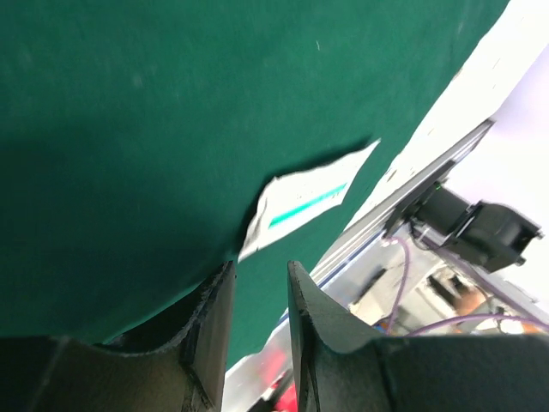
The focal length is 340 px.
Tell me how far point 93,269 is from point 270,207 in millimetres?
70

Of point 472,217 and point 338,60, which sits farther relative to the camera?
point 472,217

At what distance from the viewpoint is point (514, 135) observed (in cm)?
65.2

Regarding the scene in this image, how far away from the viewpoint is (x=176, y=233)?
0.11m

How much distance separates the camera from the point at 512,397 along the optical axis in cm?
3.0

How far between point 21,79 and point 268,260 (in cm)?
15.2

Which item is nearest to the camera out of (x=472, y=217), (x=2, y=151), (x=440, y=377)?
(x=440, y=377)

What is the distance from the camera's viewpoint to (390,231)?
1.588 feet

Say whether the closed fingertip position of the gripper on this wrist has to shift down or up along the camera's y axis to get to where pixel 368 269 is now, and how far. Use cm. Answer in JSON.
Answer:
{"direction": "down", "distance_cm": 10.4}

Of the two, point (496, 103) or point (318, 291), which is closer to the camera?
point (318, 291)

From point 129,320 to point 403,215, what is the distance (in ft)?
1.38

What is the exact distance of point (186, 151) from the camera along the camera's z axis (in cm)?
8.9

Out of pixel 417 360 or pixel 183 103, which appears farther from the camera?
pixel 183 103

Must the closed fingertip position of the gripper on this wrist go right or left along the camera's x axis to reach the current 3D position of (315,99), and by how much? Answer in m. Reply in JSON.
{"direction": "right", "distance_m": 0.021}

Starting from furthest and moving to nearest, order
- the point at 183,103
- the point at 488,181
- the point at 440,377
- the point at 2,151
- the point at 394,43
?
the point at 488,181
the point at 394,43
the point at 183,103
the point at 2,151
the point at 440,377

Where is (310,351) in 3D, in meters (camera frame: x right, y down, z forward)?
(0.006, 0.027, 0.064)

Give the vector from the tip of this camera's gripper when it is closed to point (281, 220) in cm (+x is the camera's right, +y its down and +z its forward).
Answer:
(0.9, -1.9, 1.0)

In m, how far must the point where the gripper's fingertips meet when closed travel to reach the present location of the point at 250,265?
0.03

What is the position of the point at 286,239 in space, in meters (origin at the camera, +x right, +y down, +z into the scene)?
(0.003, 0.017, 0.189)

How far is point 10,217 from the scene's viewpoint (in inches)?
2.54

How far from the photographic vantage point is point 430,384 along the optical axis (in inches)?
1.21

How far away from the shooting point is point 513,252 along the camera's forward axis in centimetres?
41.4

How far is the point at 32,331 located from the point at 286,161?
96mm

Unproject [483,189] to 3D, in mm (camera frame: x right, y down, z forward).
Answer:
(455, -44, 741)

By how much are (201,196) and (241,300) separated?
0.12 m

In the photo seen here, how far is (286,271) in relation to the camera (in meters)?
0.23

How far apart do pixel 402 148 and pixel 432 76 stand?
2.60 inches
